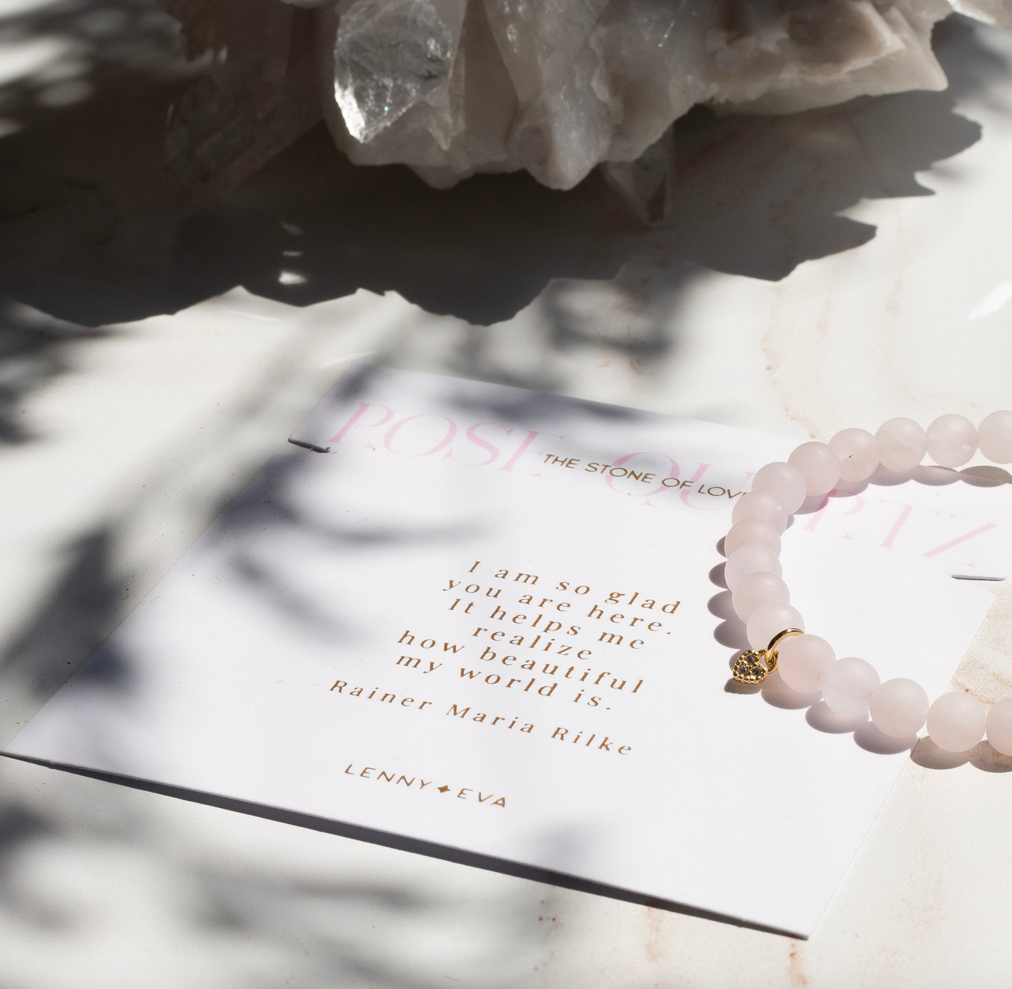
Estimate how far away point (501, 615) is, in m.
0.449
